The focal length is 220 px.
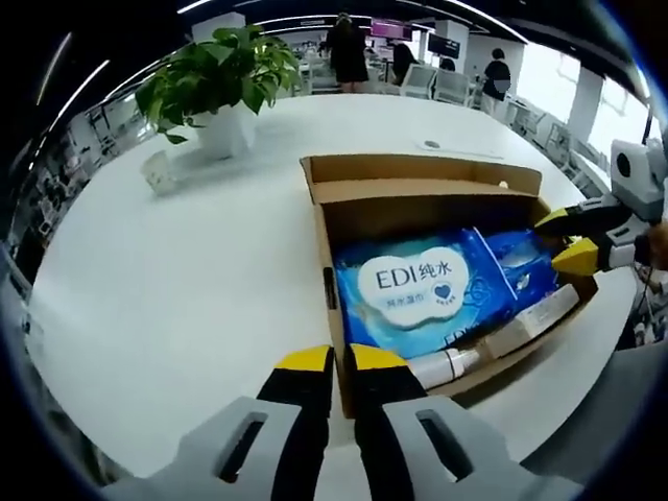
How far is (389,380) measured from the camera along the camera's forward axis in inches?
2.76

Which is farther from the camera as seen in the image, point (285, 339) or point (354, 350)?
point (285, 339)

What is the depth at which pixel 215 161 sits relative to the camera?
0.42 meters

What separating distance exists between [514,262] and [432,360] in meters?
0.14

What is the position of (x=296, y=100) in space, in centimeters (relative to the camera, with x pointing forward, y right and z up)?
(75.2, -18.7, 61.2)

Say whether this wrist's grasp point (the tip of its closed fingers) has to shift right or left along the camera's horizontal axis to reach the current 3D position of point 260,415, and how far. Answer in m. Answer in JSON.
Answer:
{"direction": "left", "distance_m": 0.023}

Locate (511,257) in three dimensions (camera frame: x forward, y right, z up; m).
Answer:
(0.188, 0.185, -0.009)

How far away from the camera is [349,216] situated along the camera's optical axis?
195mm

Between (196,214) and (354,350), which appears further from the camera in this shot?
(196,214)

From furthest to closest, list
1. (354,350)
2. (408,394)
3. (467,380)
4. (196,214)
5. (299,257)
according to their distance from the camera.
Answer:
(196,214) > (299,257) > (467,380) > (354,350) > (408,394)

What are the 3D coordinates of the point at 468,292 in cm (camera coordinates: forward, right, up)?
(18.3, 12.0, -4.2)

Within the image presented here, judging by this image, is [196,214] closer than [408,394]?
No

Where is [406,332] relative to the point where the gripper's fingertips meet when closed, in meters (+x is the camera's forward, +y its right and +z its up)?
(0.050, 0.058, -0.021)

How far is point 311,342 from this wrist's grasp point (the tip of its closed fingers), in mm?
80

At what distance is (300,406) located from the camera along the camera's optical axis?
5.7 cm

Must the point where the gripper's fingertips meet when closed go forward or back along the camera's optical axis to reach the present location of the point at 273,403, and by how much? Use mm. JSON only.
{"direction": "back", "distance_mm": 69}

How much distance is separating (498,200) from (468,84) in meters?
3.47

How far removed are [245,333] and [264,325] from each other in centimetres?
2.2

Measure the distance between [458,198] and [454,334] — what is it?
0.13 meters

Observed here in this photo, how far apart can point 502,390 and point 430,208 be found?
208mm

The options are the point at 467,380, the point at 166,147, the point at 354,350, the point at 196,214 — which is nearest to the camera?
the point at 354,350

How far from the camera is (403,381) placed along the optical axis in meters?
0.07

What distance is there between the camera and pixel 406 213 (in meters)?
0.20

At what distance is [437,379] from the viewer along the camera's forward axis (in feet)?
0.46

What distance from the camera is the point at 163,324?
189mm

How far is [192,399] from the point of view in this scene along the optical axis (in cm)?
14.2

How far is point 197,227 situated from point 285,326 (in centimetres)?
21.8
